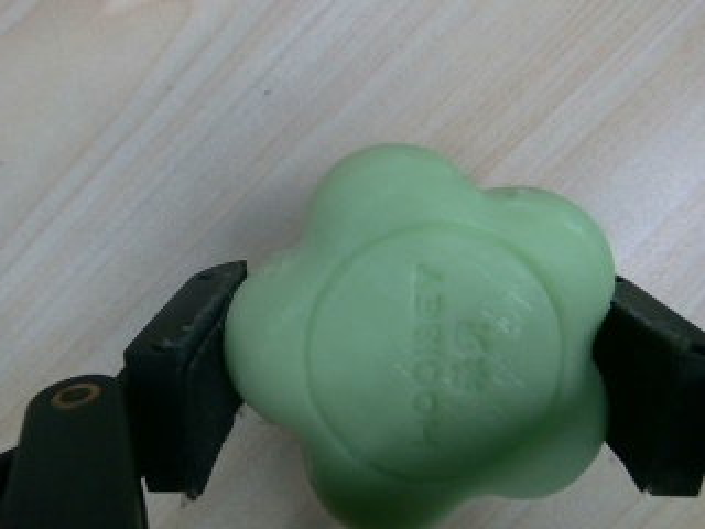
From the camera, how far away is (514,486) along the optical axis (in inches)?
3.04

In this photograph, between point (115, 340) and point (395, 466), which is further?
point (115, 340)

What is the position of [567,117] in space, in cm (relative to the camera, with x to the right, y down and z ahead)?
(5.6, -3.9, 12.4)

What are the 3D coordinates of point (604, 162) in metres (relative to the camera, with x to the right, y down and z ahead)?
(0.066, -0.027, 0.124)

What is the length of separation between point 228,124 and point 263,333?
0.072 meters

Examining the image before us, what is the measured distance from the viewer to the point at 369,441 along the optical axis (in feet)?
0.240

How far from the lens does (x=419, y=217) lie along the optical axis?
0.069 m

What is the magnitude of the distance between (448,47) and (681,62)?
63 millimetres

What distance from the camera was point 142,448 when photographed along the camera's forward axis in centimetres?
7.0

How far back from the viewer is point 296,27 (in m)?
0.125

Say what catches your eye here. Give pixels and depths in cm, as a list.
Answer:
- pale green flower-shaped soap bar (424, 355): 7.1 cm

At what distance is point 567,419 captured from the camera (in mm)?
76

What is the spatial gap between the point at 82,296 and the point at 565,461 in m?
0.117

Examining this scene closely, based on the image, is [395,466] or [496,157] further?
[496,157]

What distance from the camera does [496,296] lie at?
0.070 m

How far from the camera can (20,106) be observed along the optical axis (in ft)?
0.409

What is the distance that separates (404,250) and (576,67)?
9.1 cm
